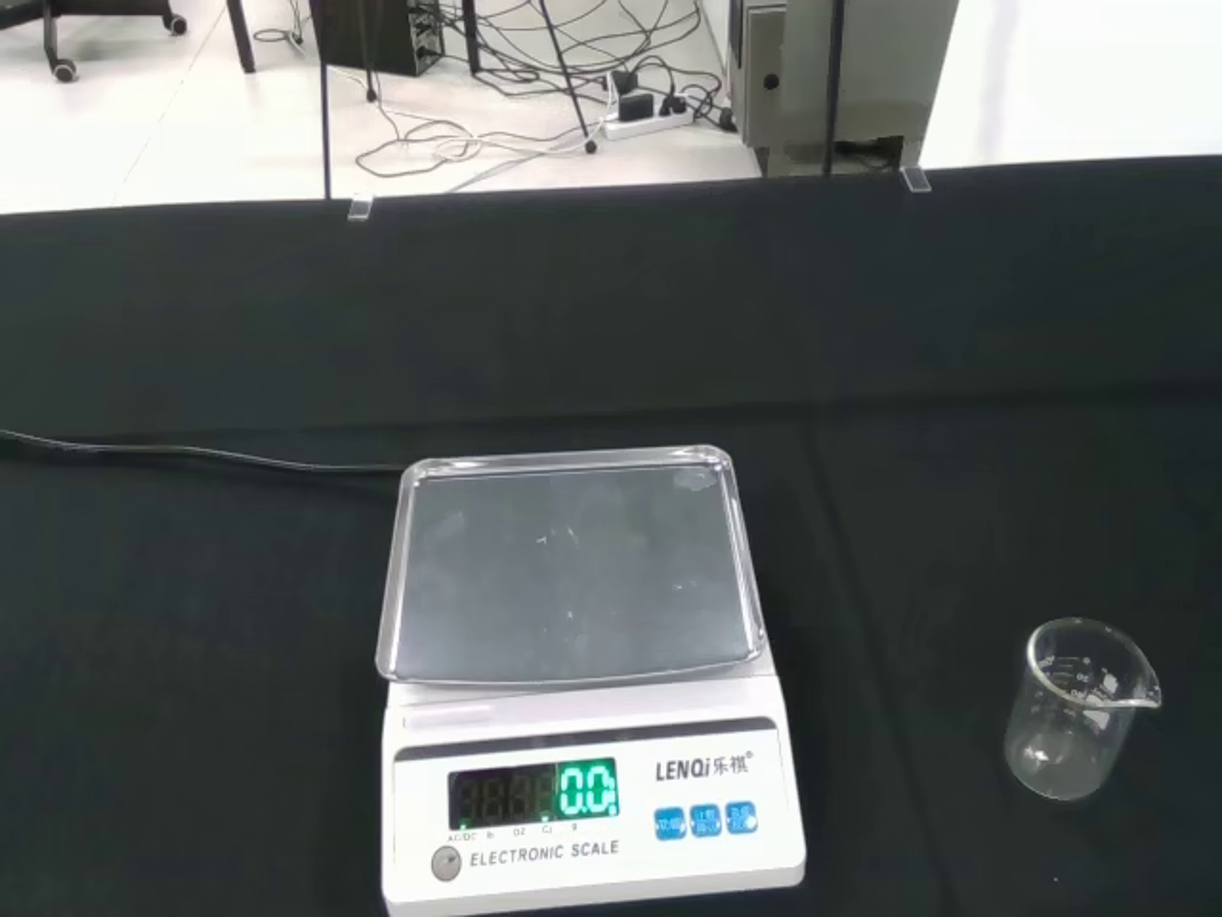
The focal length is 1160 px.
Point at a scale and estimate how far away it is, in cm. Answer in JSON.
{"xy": [587, 730], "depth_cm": 54.2}
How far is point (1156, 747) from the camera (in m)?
0.590
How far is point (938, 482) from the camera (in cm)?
74.1
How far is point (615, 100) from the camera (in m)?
2.651
